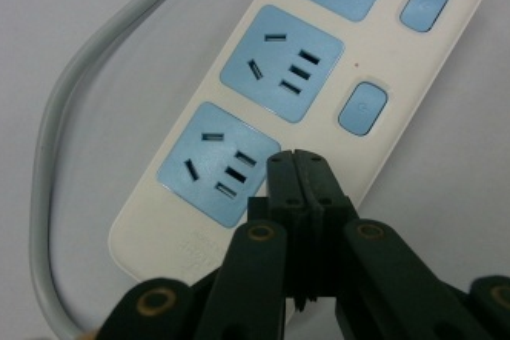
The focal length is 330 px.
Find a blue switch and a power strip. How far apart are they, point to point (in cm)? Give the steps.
Blue switch: at (363, 108), depth ~ 11.3 cm
Power strip: at (334, 54), depth ~ 11.6 cm
Difference across the image ~ 2.1 cm
Depth difference = 11.6 - 11.3 = 0.3 cm
Distance = sqrt(difference across the image**2 + depth difference**2) = sqrt(2.1**2 + 0.3**2) = 2.1 cm
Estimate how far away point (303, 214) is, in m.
0.075
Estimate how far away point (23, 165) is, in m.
0.159
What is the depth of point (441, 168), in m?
0.135
